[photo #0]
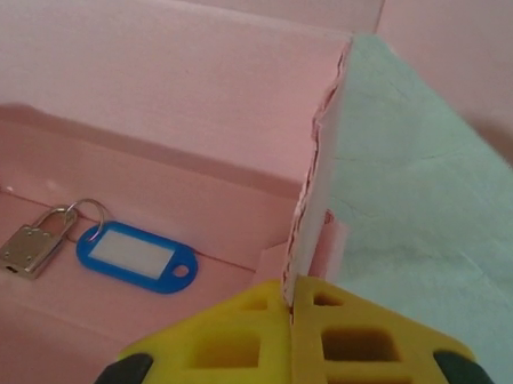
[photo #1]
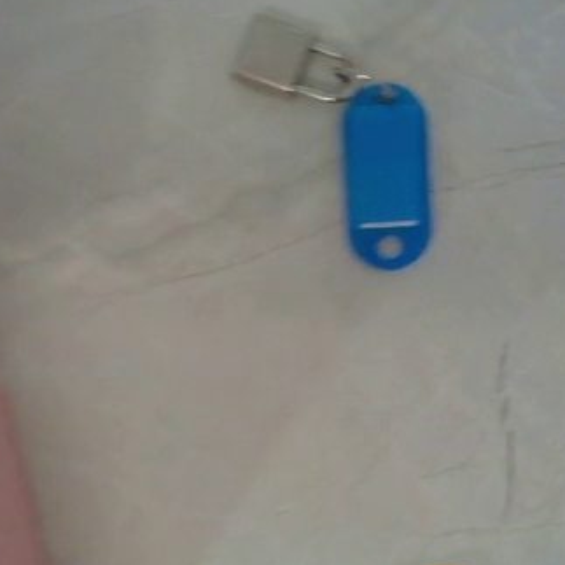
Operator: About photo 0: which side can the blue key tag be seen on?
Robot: Left.
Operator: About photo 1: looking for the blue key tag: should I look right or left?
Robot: Right.
